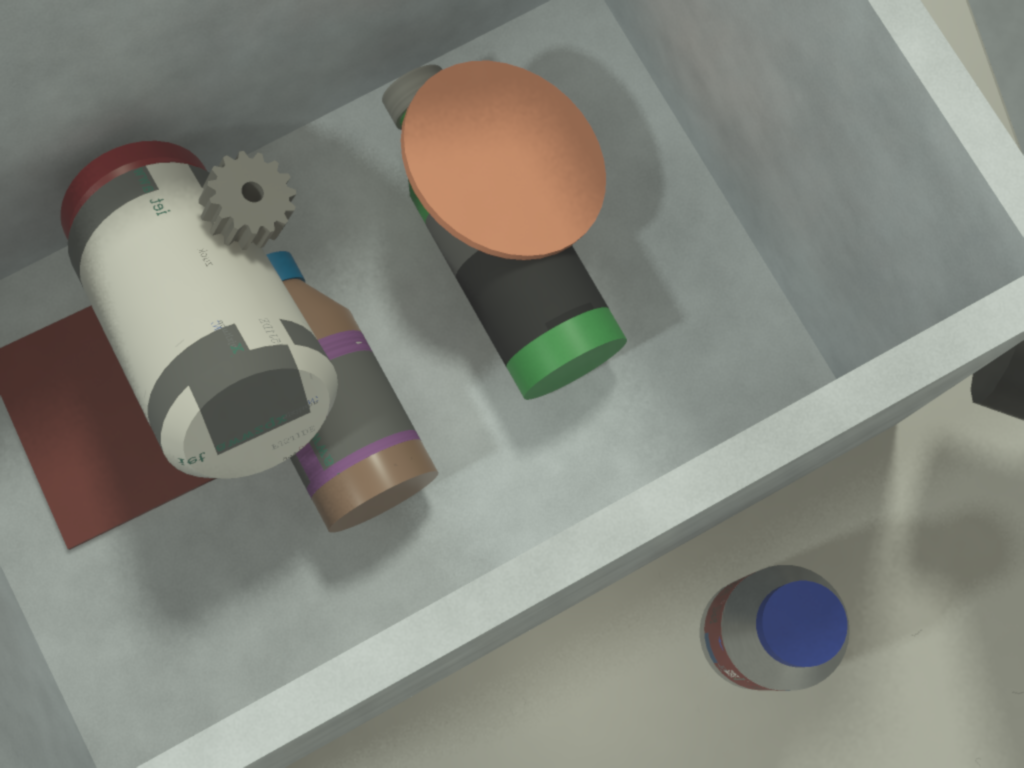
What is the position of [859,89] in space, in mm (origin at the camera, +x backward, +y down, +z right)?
(-452, -95, 112)

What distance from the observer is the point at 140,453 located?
0.604 meters

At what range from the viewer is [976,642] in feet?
1.953

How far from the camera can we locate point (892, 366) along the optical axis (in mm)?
394

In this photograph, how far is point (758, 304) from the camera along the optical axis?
2.043 ft

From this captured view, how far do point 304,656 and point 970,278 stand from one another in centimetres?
31.0

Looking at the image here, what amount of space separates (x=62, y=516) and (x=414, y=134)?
22.0cm

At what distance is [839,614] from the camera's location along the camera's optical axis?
0.496m

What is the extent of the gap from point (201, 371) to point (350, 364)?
0.094m

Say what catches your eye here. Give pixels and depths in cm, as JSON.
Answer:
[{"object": "coaster", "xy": [503, 160], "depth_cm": 58.0}, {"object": "gear", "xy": [247, 200], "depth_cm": 53.3}]

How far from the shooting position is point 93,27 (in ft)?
1.585

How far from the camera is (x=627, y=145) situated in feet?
2.093

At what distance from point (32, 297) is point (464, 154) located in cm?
20.6

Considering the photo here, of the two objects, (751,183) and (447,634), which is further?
(751,183)

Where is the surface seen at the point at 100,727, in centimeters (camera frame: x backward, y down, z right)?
(-58.3, 14.2, -17.0)

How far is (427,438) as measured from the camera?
0.609 metres

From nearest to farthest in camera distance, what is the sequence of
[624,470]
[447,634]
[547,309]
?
[447,634], [547,309], [624,470]

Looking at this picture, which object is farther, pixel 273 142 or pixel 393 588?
pixel 273 142
